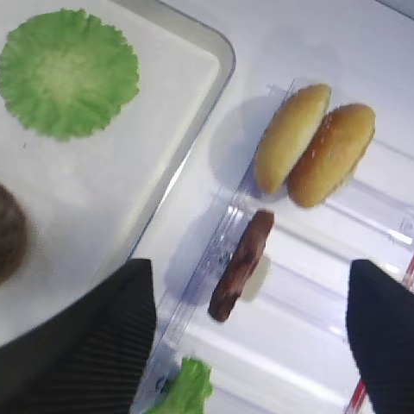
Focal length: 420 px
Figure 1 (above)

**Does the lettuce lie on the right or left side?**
Left

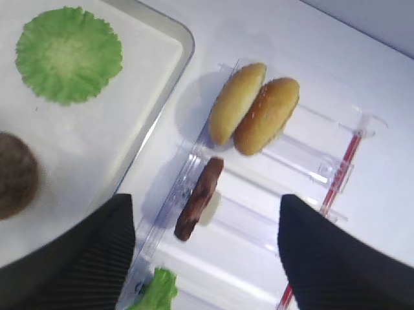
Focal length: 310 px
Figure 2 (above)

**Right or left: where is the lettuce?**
Left

